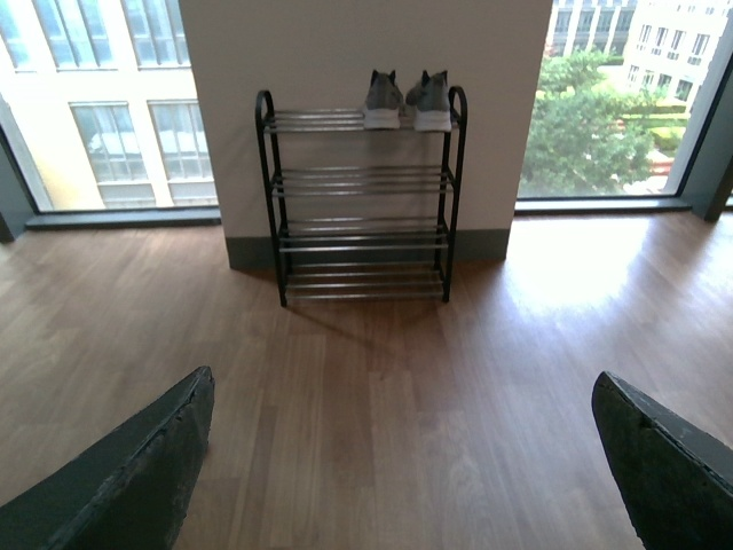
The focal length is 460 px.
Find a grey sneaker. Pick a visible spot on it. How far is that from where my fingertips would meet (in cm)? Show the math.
Where the fingertips would meet: at (402, 383), depth ≈ 10.0 cm
Grey sneaker: at (428, 96), depth ≈ 107.6 cm
Forward = object depth - fingertip depth = 107.6 - 10.0 = 97.6 cm
Right of the fingertips ≈ 13.9 cm
Down from the fingertips ≈ -45.7 cm
Distance = √(forward² + right² + down²) = √(97.6² + 13.9² + (-45.7)²) = 108.7 cm
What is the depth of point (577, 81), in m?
1.58
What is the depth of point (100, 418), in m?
0.91
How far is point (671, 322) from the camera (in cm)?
119.1
